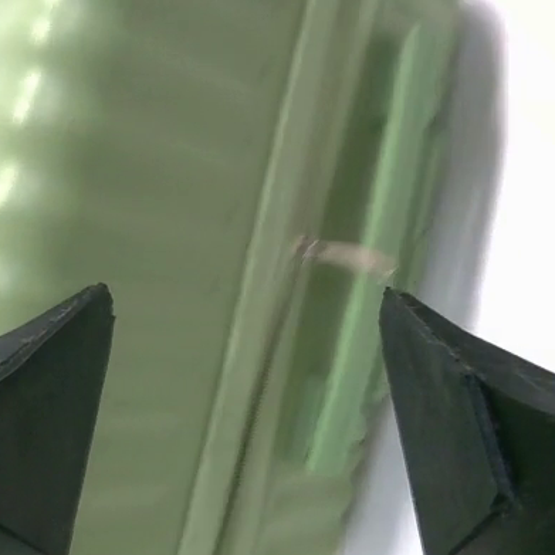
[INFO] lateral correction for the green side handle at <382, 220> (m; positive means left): -0.06
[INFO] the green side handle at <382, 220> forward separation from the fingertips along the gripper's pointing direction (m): 0.10
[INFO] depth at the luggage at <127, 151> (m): 0.19
